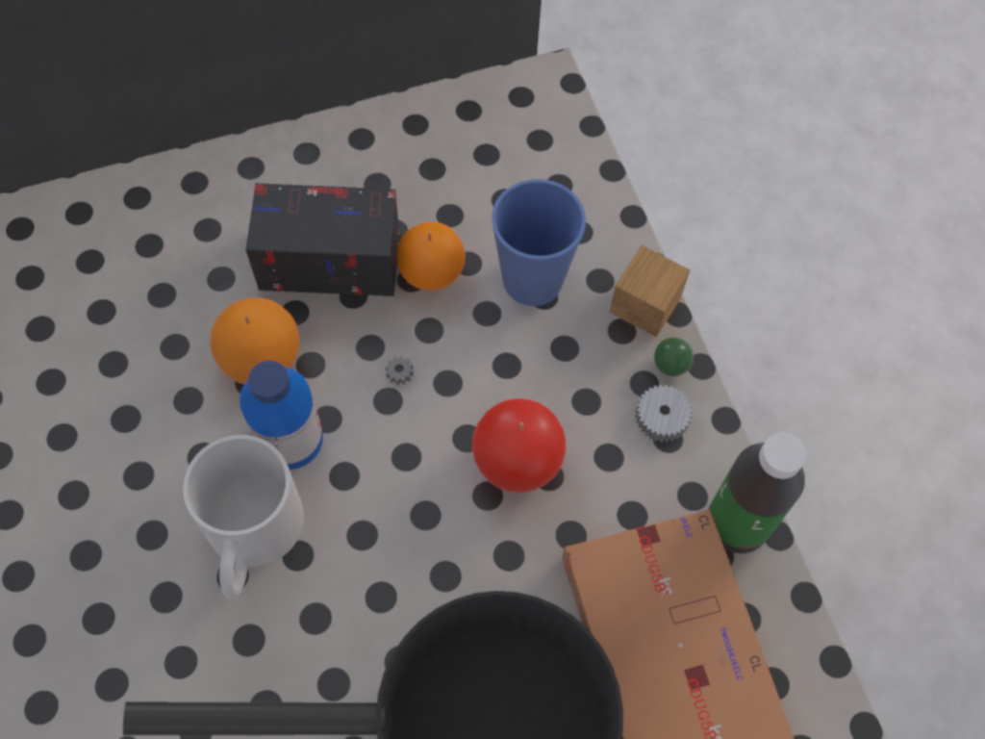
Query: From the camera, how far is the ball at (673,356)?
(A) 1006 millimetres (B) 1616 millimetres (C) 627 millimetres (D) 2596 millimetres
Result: A
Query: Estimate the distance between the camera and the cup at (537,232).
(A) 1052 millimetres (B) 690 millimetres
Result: A
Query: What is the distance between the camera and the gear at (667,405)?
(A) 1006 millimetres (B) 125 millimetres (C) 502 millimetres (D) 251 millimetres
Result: A
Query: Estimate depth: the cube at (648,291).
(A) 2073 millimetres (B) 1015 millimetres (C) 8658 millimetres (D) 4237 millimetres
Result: B
